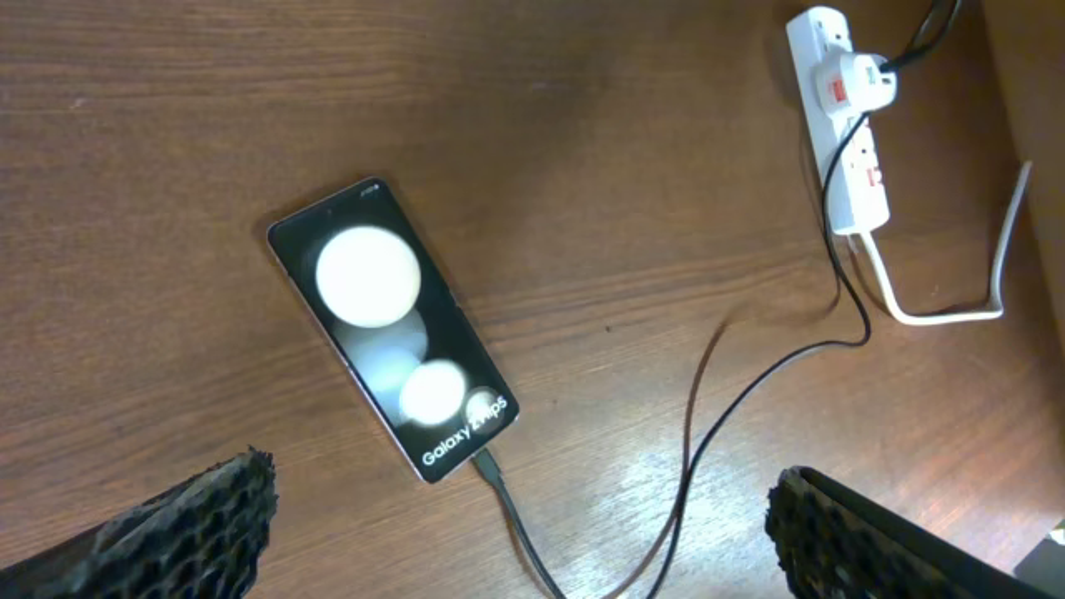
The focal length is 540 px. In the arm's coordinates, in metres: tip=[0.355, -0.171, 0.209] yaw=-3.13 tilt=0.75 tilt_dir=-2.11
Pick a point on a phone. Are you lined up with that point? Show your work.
Phone: pixel (345, 243)
Where the gripper would land if lowered straight down: (349, 421)
Gap right in the image ≈ -0.011 m
Gap up in the image ≈ 0.095 m
Image right, in the arm's axes = (cos(yaw), sin(yaw)) = (cos(-3.13), sin(-3.13)) = (-1.000, -0.012)
Image up, in the arm's axes = (-sin(yaw), cos(yaw)) = (0.012, -1.000)
Move = gap right · image right + gap up · image up = -0.011 · (-1.000, -0.012) + 0.095 · (0.012, -1.000) = (0.012, -0.095) m
New position = tip + move = (0.355, -0.171) + (0.012, -0.095) = (0.367, -0.266) m
Length of the move = √(0.012² + (-0.095)²) = 0.096 m
Lined up (within 0.02 m)? 0.096 ≥ 0.02, so no
